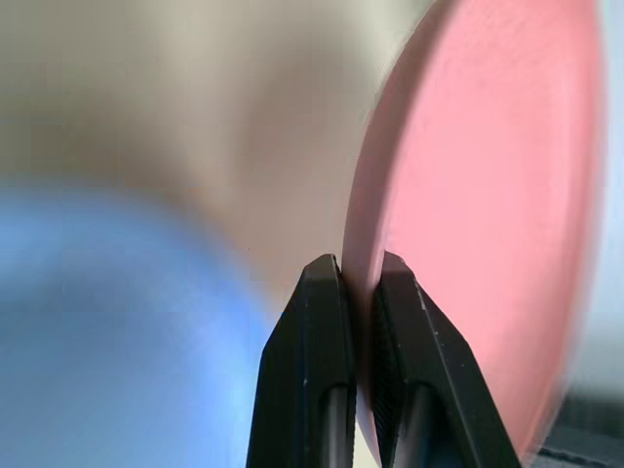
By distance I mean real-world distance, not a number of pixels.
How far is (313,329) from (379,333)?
1.3 centimetres

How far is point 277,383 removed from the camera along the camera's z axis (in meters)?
0.061

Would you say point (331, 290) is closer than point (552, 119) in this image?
Yes

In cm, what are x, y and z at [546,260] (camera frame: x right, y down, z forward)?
(13.0, 1.5, 20.7)

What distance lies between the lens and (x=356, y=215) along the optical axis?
0.079m

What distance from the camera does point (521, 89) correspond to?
0.154 metres

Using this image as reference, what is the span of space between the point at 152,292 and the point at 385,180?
4.33 inches

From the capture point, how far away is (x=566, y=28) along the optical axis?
0.156 metres

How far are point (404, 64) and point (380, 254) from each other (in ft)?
0.134

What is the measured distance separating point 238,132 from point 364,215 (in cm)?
12.6

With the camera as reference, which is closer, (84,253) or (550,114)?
(84,253)

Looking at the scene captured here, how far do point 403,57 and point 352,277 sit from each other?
5.0 cm

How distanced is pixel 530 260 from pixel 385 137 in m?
0.160

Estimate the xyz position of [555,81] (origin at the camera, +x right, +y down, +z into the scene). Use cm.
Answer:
(11.1, -6.8, 16.9)

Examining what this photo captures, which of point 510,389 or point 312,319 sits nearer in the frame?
point 312,319

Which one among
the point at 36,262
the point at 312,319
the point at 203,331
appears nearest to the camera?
the point at 312,319

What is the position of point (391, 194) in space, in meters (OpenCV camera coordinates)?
(0.016, -0.007, 0.072)

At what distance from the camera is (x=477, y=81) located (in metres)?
0.129

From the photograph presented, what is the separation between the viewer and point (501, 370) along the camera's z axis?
0.179 meters

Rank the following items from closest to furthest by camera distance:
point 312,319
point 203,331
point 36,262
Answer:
point 312,319
point 36,262
point 203,331

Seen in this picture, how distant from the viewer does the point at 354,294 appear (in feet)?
0.254

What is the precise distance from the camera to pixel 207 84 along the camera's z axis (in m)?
0.173

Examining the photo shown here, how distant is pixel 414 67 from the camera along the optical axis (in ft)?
0.250
